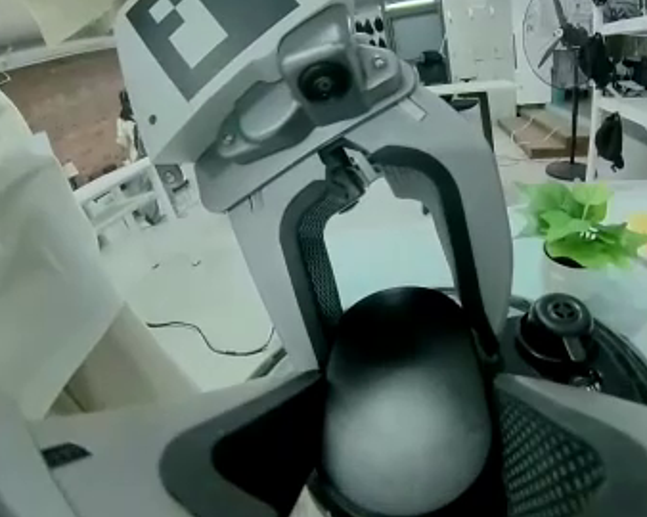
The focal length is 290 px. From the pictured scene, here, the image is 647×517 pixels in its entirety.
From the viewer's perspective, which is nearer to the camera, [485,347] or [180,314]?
[485,347]

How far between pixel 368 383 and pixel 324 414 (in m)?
0.018

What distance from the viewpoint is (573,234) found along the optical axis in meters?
0.147

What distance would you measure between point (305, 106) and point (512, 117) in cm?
419.5

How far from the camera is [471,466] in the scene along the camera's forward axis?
0.064 metres

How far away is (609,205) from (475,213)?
34.6cm

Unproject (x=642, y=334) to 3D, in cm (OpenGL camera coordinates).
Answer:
(23.3, -6.5, -13.1)

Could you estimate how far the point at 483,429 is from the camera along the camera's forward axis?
0.228 feet

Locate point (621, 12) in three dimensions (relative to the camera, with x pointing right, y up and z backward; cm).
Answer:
(360.9, 330.7, -167.4)

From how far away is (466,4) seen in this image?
265.6cm

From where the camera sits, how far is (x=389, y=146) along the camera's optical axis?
0.355ft

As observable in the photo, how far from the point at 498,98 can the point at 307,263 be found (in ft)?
14.233

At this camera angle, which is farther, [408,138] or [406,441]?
[408,138]

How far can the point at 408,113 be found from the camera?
0.104 metres

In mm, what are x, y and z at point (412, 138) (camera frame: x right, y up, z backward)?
(33, 47, -104)

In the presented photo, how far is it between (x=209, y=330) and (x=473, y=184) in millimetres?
1616

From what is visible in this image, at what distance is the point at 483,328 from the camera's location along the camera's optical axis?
103 mm

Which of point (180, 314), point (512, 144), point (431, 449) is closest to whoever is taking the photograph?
point (431, 449)

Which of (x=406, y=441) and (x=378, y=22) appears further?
(x=378, y=22)

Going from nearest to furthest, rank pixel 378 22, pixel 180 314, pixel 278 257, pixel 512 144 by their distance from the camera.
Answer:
1. pixel 278 257
2. pixel 180 314
3. pixel 512 144
4. pixel 378 22

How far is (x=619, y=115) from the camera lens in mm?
731

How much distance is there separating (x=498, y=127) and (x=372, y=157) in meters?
4.076

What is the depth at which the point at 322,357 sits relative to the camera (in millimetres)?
122
